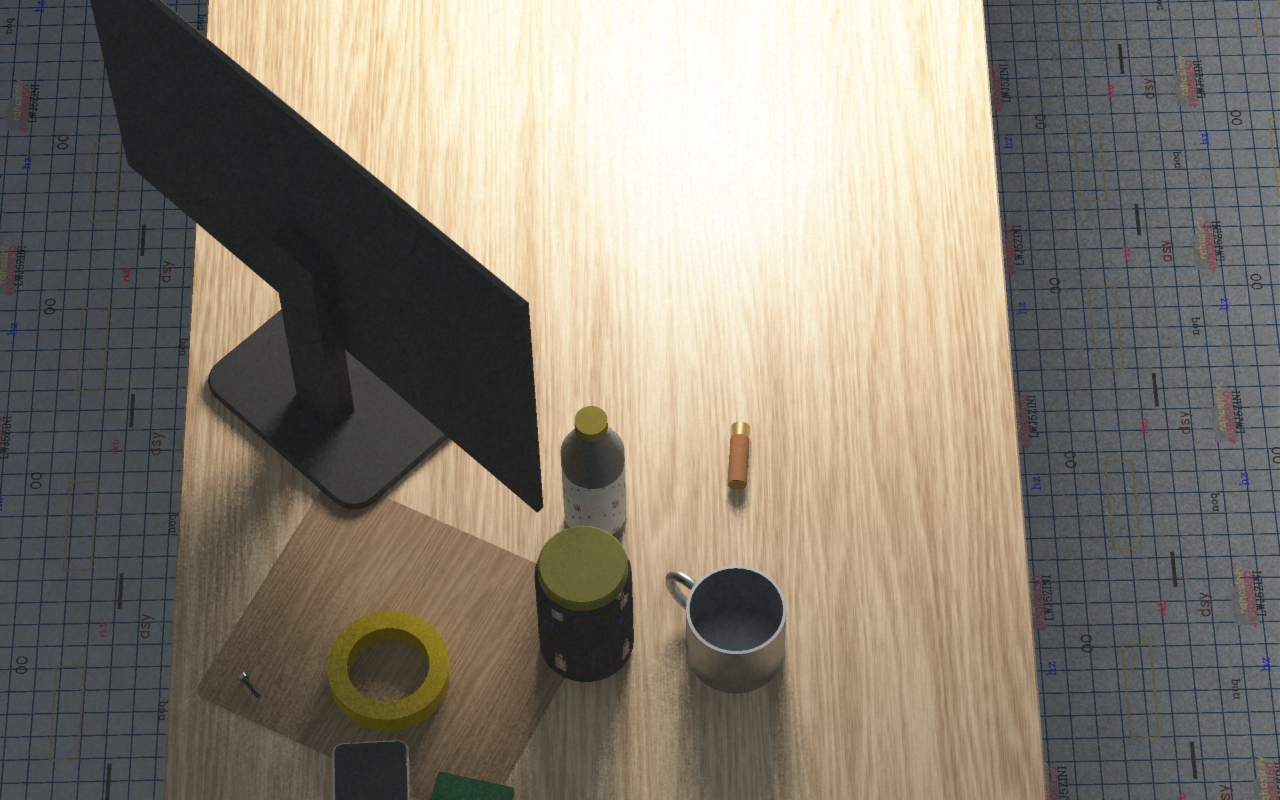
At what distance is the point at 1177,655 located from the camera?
4308 mm

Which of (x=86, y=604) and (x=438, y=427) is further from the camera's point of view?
(x=86, y=604)

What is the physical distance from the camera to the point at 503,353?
3177 mm

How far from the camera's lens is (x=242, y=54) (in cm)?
379.5

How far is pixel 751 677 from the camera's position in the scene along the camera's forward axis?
338.7cm

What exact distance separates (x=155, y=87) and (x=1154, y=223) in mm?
1647

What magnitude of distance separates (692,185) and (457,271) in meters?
0.618

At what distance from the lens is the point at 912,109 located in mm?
3749

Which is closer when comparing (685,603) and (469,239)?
(685,603)

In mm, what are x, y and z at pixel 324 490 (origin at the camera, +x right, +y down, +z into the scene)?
(-299, 86, 3516)

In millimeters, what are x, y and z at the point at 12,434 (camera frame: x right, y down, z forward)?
(-759, 42, 4484)

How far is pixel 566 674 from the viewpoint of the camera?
134.06 inches

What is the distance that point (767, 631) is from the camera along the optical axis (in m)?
3.438

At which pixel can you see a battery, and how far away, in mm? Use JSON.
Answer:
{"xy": [738, 455], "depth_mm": 3520}

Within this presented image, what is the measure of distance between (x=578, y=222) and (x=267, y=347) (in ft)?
1.103

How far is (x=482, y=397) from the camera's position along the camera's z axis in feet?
10.774

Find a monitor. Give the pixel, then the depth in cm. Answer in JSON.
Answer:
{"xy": [342, 271], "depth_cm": 333.6}

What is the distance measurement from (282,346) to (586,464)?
15.33 inches

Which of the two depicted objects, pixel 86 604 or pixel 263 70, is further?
pixel 86 604
